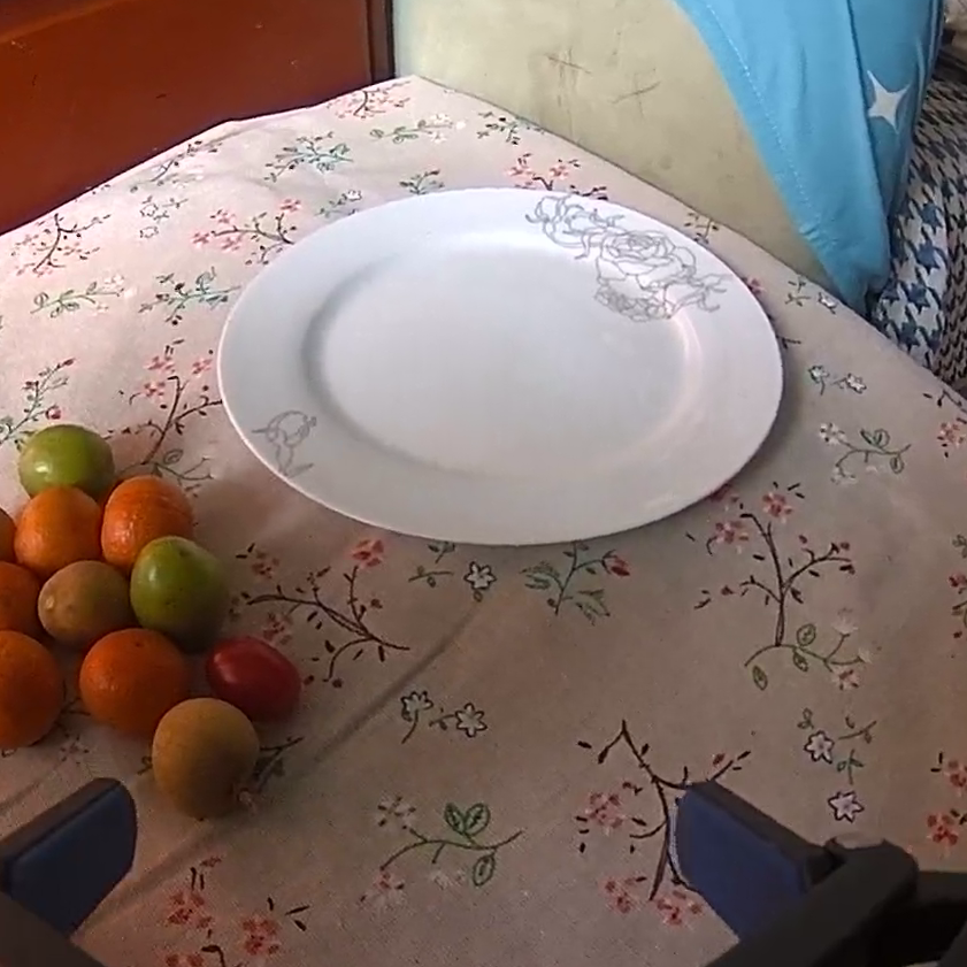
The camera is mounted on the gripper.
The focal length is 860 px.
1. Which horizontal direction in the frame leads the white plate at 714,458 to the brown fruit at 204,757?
Left.
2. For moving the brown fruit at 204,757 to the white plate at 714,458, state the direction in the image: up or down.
Up.
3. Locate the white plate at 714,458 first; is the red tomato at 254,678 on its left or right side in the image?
Left.
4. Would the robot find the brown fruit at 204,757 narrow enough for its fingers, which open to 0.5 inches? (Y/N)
N.
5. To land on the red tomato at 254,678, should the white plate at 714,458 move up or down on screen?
Down.
